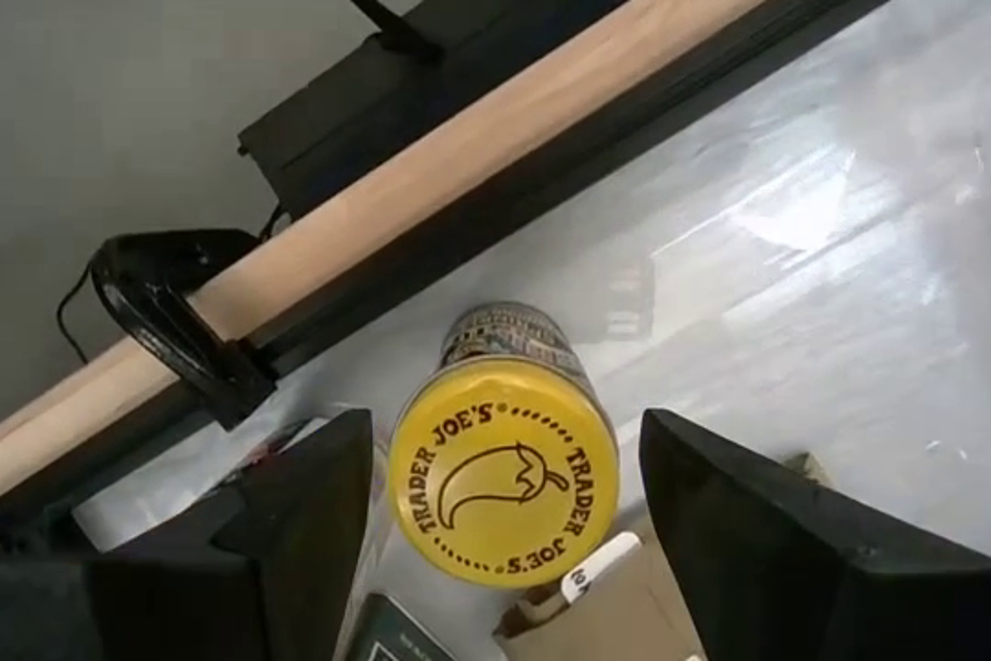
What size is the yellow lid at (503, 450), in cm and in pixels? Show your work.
Actual size ≈ 4.7 cm
Opposite edges: (503, 358), (503, 586)
Apparent size = 586 - 358 = 228 px
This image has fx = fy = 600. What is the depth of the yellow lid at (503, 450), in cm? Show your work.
Distance = focal length * actual size / apparent size = 600 * 4.7 / 228 = 12.4 cm
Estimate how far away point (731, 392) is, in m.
0.22
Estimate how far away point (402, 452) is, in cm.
12.1
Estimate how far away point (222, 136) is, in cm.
102.5
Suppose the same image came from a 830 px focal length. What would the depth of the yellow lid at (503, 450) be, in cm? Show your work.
Distance = focal length * actual size / apparent size = 830 * 4.7 / 228 = 17.1 cm
